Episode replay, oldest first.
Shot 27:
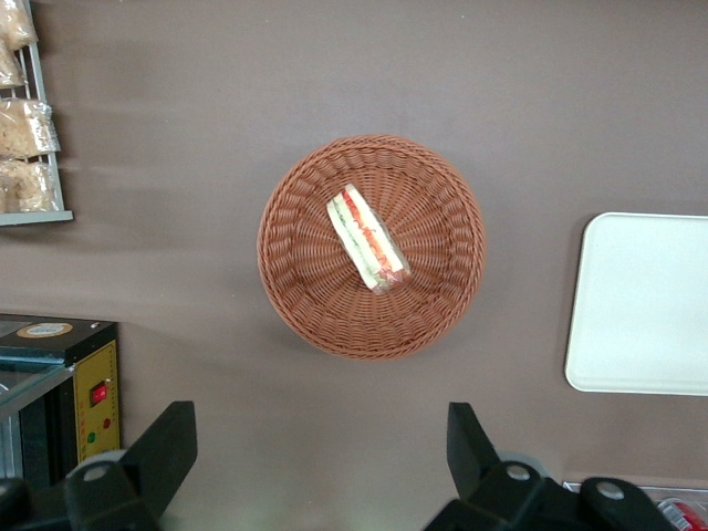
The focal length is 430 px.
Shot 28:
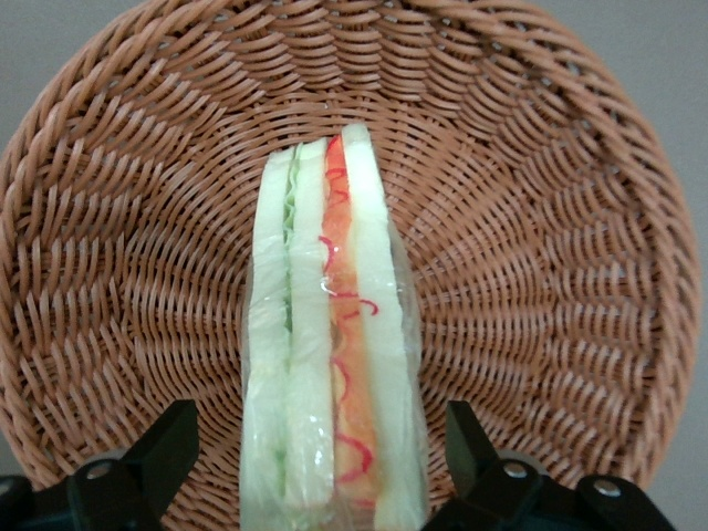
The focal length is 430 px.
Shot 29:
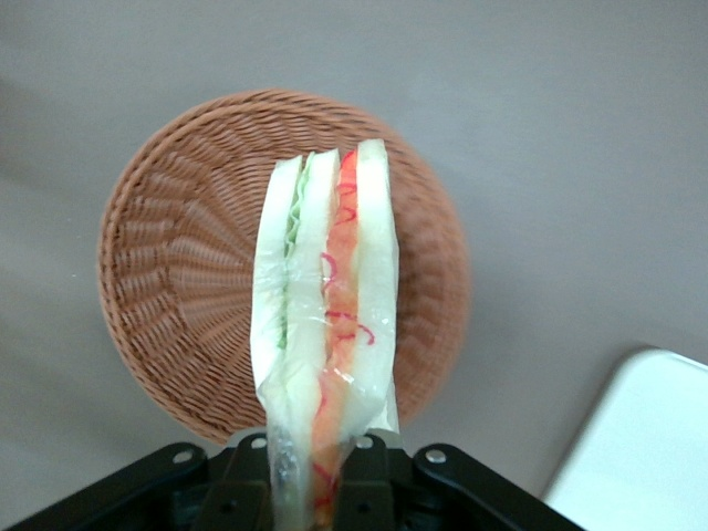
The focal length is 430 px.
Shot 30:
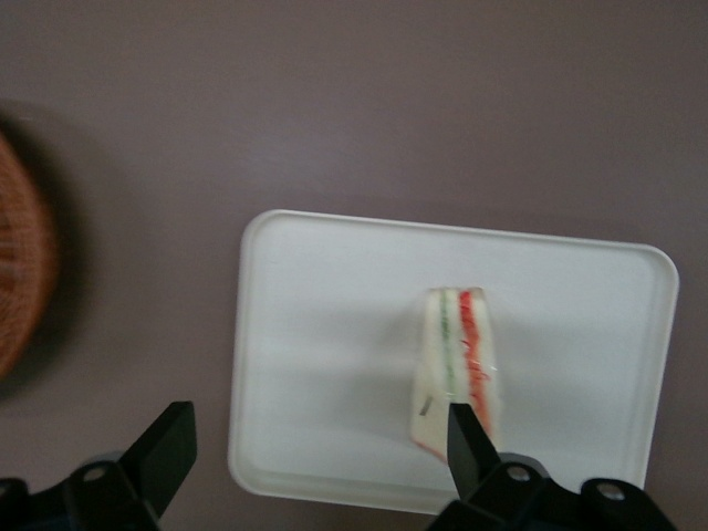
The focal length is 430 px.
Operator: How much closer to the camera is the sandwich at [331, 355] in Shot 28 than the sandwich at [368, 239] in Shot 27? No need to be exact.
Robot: 38cm.
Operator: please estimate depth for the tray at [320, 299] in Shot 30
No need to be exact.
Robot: Approximately 39cm.
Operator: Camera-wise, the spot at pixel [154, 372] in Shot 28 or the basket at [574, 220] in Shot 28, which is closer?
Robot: The basket at [574, 220] in Shot 28.
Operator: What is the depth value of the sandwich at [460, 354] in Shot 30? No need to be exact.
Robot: Approximately 37cm.
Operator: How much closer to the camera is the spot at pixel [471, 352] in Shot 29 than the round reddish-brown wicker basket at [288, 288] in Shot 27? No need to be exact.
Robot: 20cm.
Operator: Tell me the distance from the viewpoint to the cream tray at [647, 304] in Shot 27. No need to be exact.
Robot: Approximately 62cm.
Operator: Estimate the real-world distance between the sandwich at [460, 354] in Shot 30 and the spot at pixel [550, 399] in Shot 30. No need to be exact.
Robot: Approximately 10cm.
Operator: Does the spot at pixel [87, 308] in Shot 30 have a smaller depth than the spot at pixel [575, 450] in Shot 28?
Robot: Nope.
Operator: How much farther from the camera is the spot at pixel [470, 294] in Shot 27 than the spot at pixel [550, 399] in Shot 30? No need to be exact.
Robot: 18cm.
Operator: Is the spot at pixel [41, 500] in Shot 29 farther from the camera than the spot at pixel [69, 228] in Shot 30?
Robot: Yep.
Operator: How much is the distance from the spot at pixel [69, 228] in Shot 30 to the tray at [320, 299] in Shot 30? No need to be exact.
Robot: Approximately 24cm.
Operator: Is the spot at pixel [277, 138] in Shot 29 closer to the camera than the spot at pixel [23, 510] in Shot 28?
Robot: Nope.
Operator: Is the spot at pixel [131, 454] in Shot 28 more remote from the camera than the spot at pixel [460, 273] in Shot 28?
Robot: Nope.
